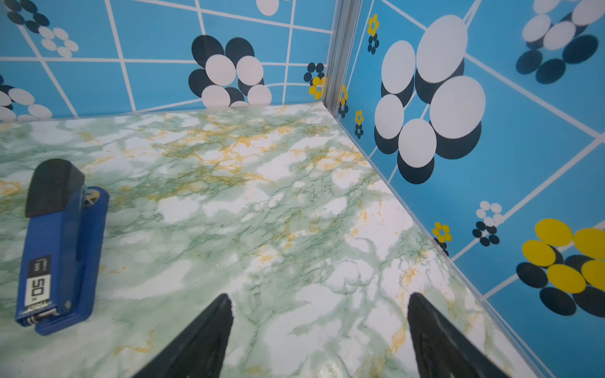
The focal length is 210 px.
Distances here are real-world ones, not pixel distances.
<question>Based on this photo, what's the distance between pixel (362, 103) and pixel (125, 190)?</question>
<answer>45 cm</answer>
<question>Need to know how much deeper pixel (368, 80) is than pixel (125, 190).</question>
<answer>18 cm</answer>
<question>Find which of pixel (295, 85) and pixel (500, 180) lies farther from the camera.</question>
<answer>Pixel (295, 85)</answer>
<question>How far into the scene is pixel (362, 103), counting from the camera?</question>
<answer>48 cm</answer>
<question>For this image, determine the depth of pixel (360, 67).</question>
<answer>47 cm</answer>
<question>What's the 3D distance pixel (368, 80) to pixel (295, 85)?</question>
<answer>17 cm</answer>
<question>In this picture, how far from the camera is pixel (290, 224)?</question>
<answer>28 cm</answer>
